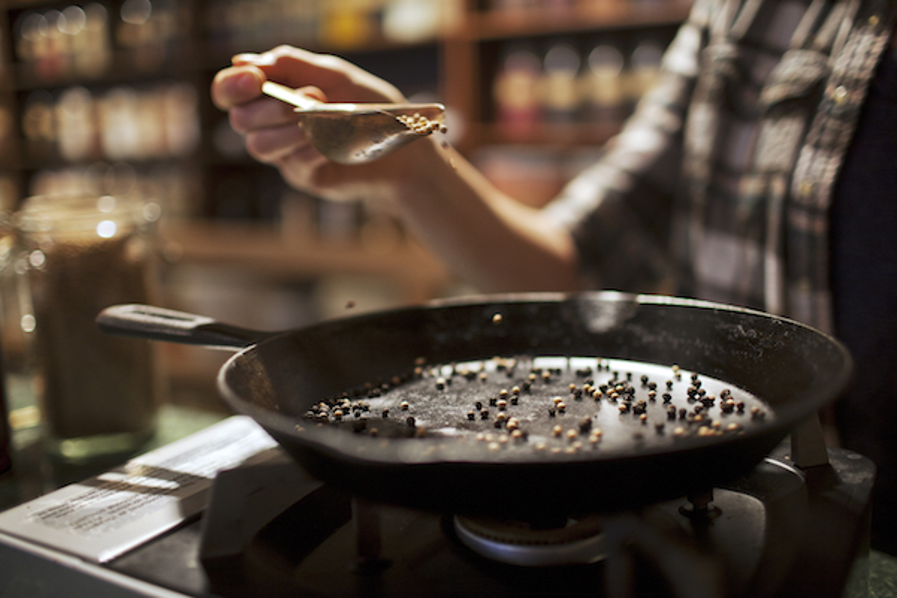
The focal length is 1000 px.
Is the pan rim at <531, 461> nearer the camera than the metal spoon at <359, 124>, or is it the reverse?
the pan rim
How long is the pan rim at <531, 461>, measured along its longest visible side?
9.2 in
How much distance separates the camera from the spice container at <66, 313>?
24.0 in
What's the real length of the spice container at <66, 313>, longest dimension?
6.3 in
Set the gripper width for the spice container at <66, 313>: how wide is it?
3.4 in
